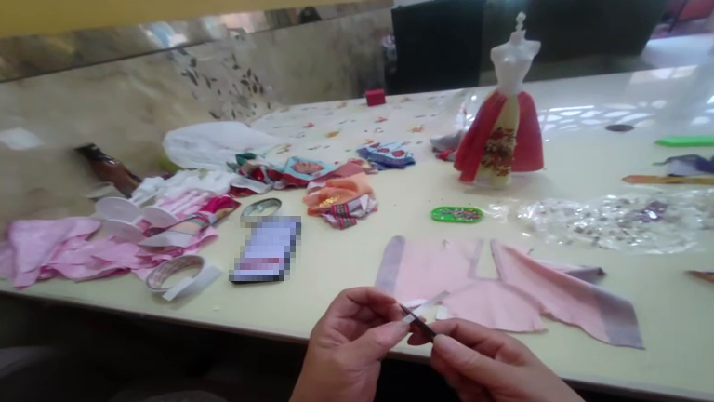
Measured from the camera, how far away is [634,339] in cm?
21.7

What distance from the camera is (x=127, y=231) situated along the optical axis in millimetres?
552

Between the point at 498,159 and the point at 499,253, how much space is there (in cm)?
22.2

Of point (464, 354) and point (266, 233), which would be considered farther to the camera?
point (266, 233)

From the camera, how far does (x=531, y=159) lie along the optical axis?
490 mm

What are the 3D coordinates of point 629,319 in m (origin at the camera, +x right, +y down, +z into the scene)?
(0.263, 0.147, 0.233)

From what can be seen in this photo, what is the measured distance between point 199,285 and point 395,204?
0.351m

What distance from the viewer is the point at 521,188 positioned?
495mm

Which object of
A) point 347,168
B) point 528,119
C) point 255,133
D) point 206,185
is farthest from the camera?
point 255,133

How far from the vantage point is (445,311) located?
28.4cm

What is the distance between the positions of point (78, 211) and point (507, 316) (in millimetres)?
896

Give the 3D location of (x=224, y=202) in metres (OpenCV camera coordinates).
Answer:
(-0.260, 0.010, 0.608)

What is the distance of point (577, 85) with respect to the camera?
1332mm

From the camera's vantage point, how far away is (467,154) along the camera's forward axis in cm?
49.4

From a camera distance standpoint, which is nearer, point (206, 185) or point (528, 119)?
point (528, 119)

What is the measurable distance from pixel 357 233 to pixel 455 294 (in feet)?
0.672

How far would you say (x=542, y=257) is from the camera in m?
0.333

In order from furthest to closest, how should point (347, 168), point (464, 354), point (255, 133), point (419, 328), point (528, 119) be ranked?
point (255, 133) > point (347, 168) > point (528, 119) > point (419, 328) > point (464, 354)

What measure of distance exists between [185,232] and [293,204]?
0.195 metres

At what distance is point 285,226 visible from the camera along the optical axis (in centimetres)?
50.5

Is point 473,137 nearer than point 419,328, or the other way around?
point 419,328

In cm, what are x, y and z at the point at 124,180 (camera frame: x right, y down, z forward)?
(-54.1, -5.3, 75.1)

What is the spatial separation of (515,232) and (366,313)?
10.94 inches
